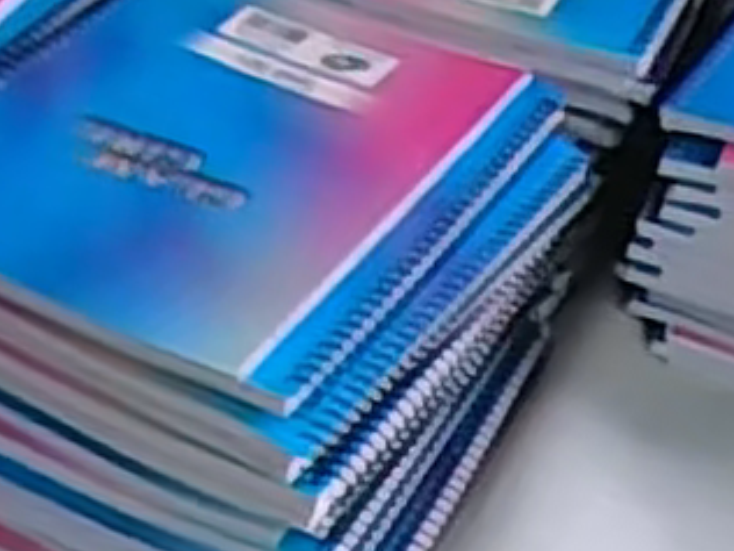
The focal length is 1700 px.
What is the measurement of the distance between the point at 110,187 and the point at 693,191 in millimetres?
212

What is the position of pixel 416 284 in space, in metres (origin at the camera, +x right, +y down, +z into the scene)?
(0.015, 0.003, 0.528)

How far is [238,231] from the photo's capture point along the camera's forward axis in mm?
517

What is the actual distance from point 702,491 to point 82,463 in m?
0.22

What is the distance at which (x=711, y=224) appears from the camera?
62.2cm

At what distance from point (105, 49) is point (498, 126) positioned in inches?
5.49

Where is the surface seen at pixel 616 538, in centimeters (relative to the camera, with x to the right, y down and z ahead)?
(8.5, 8.9, 58.1)

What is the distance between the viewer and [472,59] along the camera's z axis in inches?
24.15

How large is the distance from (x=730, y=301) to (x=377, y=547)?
7.15 inches

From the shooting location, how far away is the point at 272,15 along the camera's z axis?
62.9 cm

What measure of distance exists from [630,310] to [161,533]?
235 mm

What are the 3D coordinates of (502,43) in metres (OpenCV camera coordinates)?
(0.049, -0.084, 0.628)

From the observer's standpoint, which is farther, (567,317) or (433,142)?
(567,317)

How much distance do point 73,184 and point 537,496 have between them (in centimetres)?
19.3

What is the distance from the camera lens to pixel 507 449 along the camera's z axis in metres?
0.61

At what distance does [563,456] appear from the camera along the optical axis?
0.61m

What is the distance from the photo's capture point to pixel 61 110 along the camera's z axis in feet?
1.84

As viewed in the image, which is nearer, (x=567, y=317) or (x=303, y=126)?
(x=303, y=126)

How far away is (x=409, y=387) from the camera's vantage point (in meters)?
0.53

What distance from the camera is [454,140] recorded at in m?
0.57
